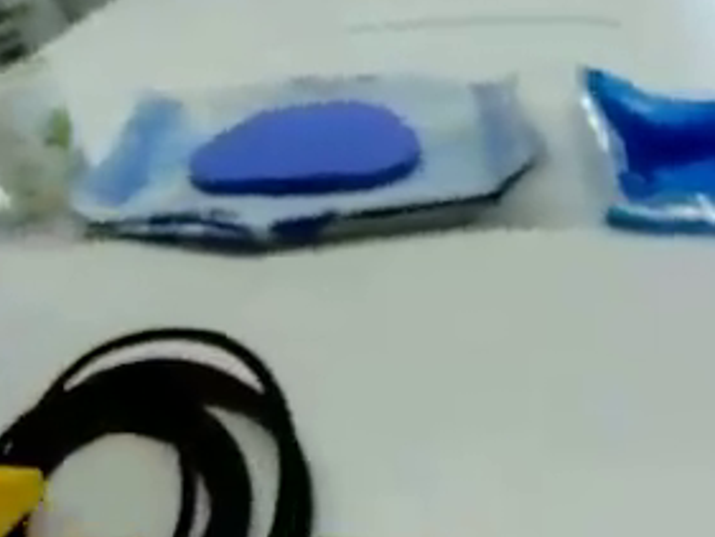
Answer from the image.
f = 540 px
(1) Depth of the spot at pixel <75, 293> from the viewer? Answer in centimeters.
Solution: 21 centimeters.
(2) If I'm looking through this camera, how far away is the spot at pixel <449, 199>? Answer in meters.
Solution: Estimated at 0.20 meters.
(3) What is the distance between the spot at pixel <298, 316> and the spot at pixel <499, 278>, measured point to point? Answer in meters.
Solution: Looks like 0.07 meters.
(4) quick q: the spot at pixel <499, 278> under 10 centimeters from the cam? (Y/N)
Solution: N.
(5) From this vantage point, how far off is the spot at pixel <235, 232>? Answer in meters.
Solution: About 0.21 meters.
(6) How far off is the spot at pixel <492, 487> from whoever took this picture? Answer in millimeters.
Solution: Estimated at 131 millimeters.
